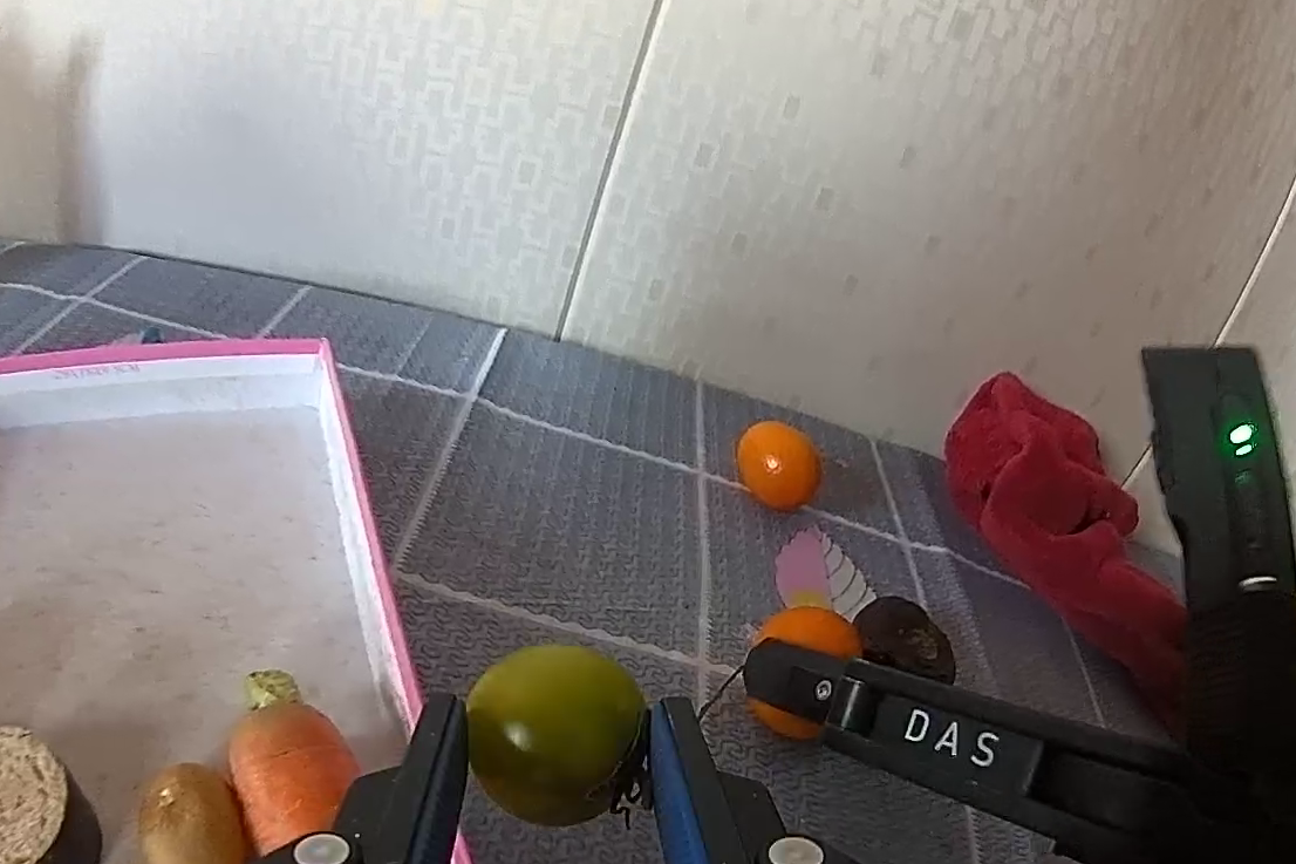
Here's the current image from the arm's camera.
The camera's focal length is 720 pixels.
Query: Compared with the carrot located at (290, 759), which side edge of the frame is the green round fruit located at (557, 715) farther from, left or right?
Result: Left.
Query: If this photo were rotated 180 degrees, would the green round fruit located at (557, 715) end up to the left or right of the carrot?
Result: Left.
